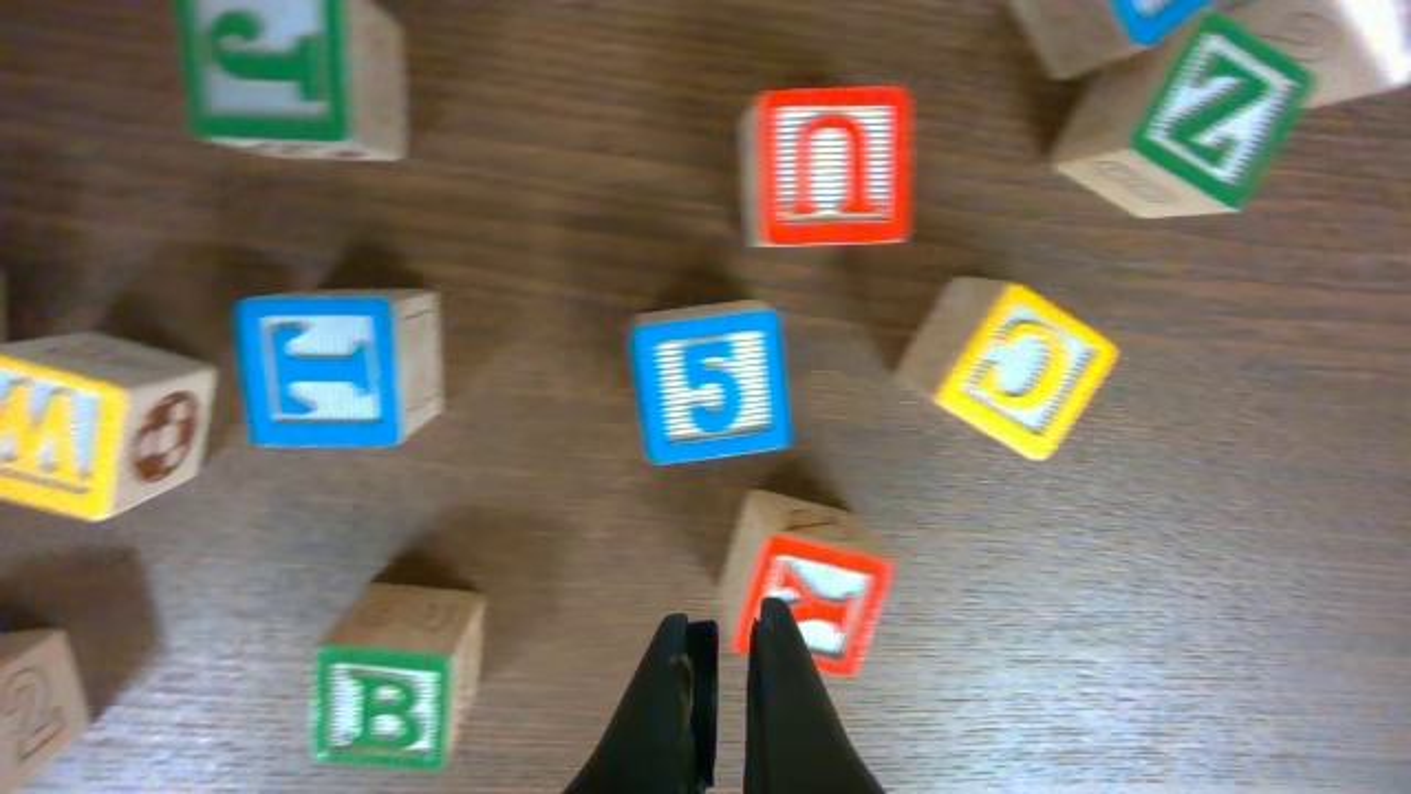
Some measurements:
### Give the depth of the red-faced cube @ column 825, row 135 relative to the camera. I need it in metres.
~0.142 metres

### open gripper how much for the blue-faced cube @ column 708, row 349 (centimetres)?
~3.1 centimetres

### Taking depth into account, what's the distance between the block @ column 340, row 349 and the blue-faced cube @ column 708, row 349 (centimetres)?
~7.5 centimetres

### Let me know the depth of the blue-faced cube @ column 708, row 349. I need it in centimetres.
~14.9 centimetres

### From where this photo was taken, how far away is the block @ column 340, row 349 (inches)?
~5.7 inches

